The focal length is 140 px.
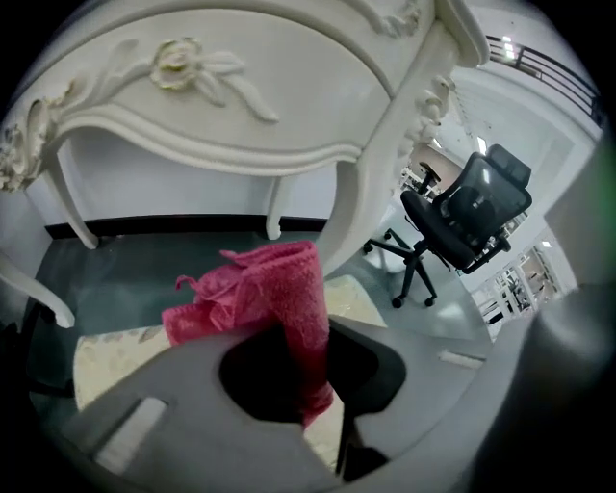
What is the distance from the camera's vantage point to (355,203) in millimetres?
179

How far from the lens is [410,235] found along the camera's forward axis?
4.658 ft

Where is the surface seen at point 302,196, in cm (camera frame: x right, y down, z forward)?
(-2.2, -22.4, 68.1)

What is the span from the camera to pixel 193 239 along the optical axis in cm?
57.1

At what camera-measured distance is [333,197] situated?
0.756 m

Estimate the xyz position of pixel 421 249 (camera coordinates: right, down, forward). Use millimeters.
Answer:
(707, 42, 766)

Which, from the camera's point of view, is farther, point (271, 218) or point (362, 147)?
point (271, 218)

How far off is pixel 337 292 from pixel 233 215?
608mm

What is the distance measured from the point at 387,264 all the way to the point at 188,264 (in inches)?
45.44

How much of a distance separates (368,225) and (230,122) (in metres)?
0.205

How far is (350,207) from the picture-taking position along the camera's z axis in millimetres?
188

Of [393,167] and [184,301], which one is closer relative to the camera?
[393,167]

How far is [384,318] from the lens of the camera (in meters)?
0.657

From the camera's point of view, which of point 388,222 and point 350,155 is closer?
point 350,155

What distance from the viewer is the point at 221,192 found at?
517 mm

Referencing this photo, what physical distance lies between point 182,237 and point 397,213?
7.114ft

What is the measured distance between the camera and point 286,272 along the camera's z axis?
0.084m
